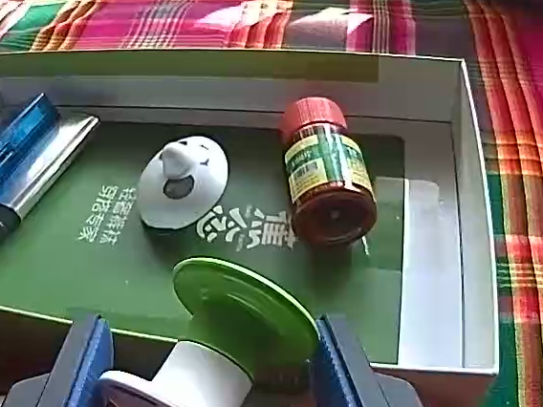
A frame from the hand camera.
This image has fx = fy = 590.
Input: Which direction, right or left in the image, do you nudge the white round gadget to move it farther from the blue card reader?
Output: Right.
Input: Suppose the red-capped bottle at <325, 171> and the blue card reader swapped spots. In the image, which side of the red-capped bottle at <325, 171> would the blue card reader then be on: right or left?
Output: Right.
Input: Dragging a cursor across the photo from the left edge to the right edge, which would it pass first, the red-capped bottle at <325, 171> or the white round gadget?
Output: The white round gadget.
